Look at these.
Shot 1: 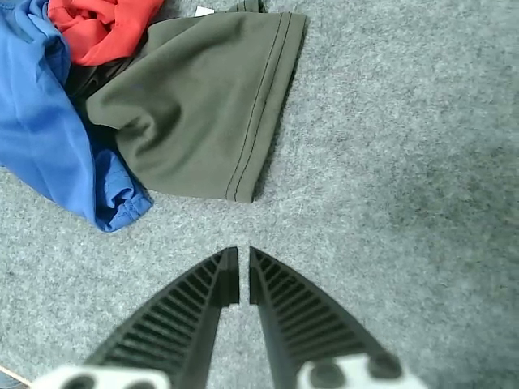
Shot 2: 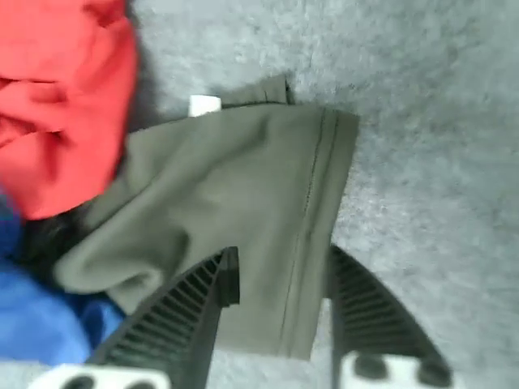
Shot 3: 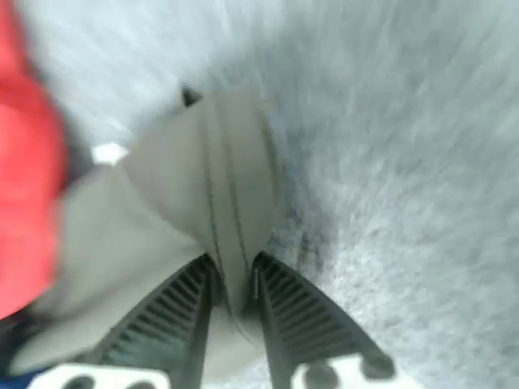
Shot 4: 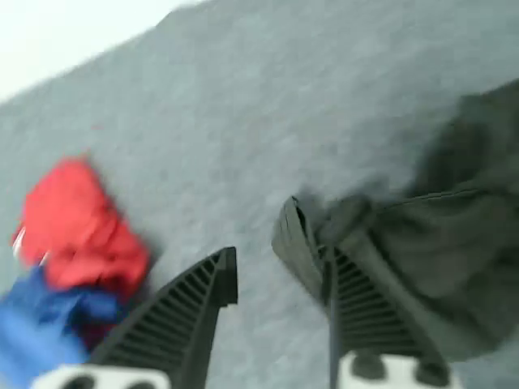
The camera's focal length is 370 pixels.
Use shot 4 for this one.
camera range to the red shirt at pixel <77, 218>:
38 centimetres
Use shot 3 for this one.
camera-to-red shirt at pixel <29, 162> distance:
16 centimetres
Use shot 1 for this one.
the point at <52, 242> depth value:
31 centimetres
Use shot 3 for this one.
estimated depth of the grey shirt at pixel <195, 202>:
15 centimetres
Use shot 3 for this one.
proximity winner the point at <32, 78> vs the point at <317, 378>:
the point at <317, 378>
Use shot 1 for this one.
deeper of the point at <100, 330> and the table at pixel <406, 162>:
the point at <100, 330>
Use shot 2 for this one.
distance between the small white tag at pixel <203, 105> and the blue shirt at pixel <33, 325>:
15 centimetres
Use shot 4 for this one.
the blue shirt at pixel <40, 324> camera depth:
31 centimetres
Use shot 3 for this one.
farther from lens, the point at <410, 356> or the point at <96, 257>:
the point at <410, 356>
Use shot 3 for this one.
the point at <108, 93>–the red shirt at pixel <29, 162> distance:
5 centimetres
